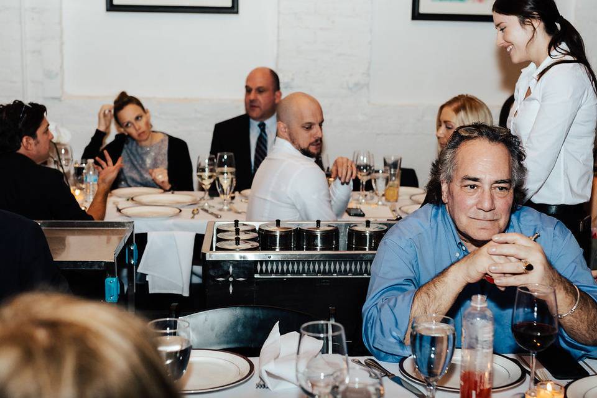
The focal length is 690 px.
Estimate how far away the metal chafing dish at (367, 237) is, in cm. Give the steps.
Edges: (347, 230), (387, 230)
Real size ≈ 16.0 cm
Size in the image = 387 - 347 = 40 px
Depth = focal length × real size / size in the image = 690 × 16.0 / 40 = 276.0 cm
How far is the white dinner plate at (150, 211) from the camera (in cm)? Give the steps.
Edges: (120, 211), (180, 211)
Real size ≈ 32.3 cm
Size in the image = 180 - 120 = 60 px
Depth = focal length × real size / size in the image = 690 × 32.3 / 60 = 371.4 cm
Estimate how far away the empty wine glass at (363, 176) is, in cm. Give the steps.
Edges: (357, 152), (364, 202)
Real size ≈ 28.9 cm
Size in the image = √((364 - 357)² + (202 - 152)²) = 50 px
Depth = focal length × real size / size in the image = 690 × 28.9 / 50 = 398.8 cm
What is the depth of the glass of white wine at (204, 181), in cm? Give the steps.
Edges: (206, 156), (206, 207)
Real size ≈ 28.5 cm
Size in the image = 207 - 156 = 51 px
Depth = focal length × real size / size in the image = 690 × 28.5 / 51 = 385.6 cm
